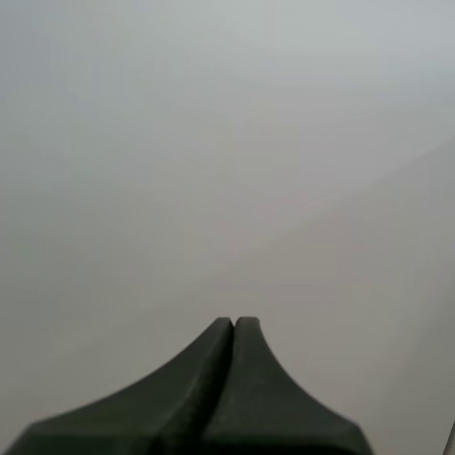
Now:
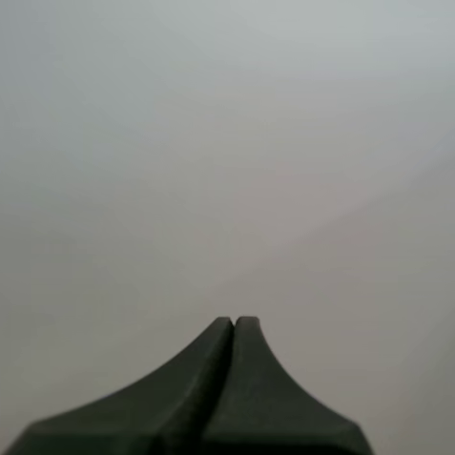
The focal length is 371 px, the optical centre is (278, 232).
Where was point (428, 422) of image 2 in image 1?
[397, 420]
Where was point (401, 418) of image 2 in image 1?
[370, 417]
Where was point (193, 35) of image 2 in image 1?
[162, 34]
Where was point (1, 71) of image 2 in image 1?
out of view
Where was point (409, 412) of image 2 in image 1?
[379, 411]
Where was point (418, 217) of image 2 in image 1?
[387, 220]
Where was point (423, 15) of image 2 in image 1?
[392, 23]
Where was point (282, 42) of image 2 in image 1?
[253, 44]
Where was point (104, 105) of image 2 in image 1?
[68, 103]
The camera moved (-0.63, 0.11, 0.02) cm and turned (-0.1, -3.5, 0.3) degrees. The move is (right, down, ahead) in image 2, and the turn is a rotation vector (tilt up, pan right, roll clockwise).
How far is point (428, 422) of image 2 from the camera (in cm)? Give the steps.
In image 1: (397, 420)
Lens distortion: small
Without the rotation = (397, 420) rotated by (0.1, 3.5, -0.3) degrees = (423, 423)
Disparity in x = 423 - 428 = -5 px, too small to triangulate
Depth ≈ 42.6 cm
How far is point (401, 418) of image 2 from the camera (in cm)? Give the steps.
In image 1: (370, 417)
Lens distortion: small
Without the rotation = (370, 417) rotated by (0.1, 3.5, -0.3) degrees = (395, 419)
Disparity in x = 395 - 401 = -6 px, too small to triangulate
Depth ≈ 41.8 cm
